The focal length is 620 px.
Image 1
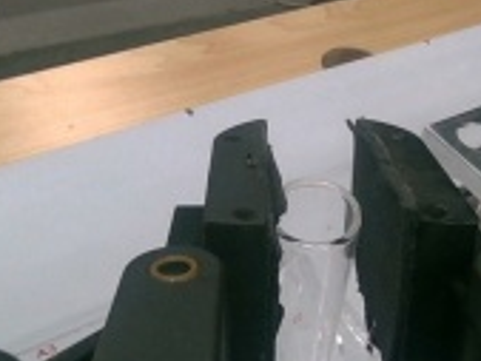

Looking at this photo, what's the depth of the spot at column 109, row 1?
Roughly 1793 mm.
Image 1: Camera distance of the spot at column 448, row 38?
Roughly 466 mm.
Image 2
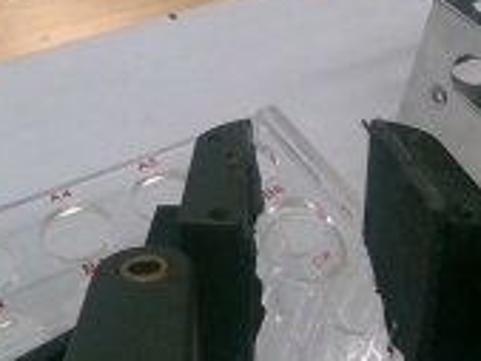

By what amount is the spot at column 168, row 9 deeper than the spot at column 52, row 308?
Roughly 243 mm.
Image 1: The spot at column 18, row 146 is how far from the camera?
Roughly 372 mm.
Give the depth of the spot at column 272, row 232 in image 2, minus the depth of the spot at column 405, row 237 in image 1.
73 mm.
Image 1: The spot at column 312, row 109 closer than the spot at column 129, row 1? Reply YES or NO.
YES.
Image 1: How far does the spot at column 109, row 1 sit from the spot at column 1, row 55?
Roughly 384 mm.
